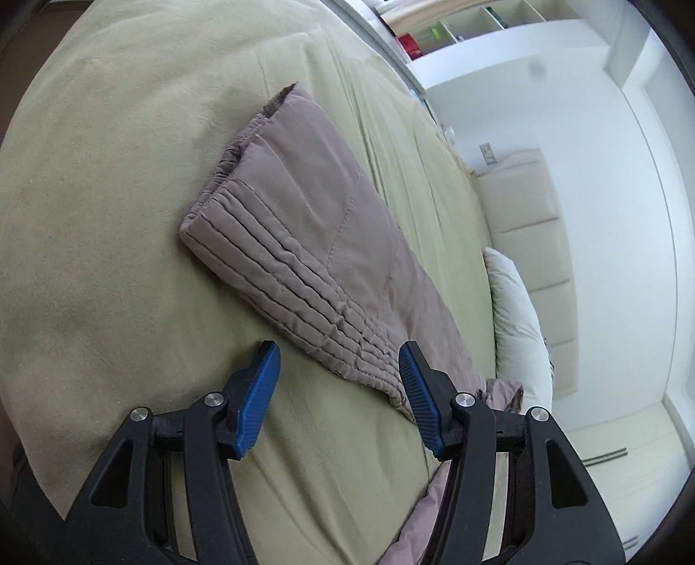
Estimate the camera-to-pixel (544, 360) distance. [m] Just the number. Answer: 0.83
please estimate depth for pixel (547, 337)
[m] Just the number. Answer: 1.55
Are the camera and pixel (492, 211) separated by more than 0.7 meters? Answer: Yes.
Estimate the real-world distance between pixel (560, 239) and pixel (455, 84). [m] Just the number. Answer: 1.36
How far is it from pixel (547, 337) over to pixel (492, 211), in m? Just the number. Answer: 1.06
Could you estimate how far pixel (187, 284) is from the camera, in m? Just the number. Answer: 0.11
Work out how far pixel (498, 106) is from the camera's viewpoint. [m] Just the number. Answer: 1.48
